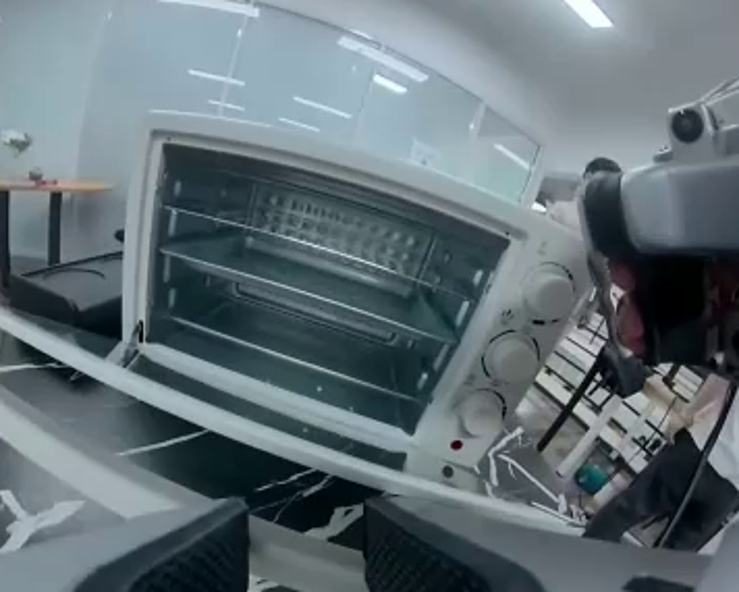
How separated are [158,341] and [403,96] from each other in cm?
299.1

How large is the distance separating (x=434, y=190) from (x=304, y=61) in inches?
107.40

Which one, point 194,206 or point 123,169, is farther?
point 123,169

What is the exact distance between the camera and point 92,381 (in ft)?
0.776

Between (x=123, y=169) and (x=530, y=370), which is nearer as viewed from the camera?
(x=530, y=370)

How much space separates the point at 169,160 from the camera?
0.249 metres

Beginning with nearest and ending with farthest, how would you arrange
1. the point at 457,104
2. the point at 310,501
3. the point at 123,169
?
the point at 310,501
the point at 123,169
the point at 457,104

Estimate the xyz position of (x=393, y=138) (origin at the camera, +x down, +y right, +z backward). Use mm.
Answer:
(-1389, 242, -2717)

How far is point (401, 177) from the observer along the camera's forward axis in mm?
242

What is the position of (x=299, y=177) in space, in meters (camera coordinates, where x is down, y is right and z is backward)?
(-0.106, -0.058, -0.268)

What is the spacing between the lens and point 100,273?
0.333 metres

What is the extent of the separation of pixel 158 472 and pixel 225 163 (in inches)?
11.04

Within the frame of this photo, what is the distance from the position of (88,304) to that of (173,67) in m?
2.637

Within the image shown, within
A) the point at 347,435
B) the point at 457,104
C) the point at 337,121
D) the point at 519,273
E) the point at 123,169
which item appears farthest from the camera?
the point at 457,104

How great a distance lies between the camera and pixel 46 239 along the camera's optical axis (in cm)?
178.1

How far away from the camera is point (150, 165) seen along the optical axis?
0.234 meters

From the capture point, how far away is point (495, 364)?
27.3 cm

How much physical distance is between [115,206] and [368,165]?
2.729m

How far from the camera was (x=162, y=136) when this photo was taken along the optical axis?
0.230 metres

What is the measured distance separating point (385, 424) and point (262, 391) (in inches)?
5.46

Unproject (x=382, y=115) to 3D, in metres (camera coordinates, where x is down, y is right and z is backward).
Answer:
(-1.557, 0.159, -2.613)

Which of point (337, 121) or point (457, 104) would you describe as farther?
point (457, 104)

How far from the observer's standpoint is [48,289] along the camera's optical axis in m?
0.227
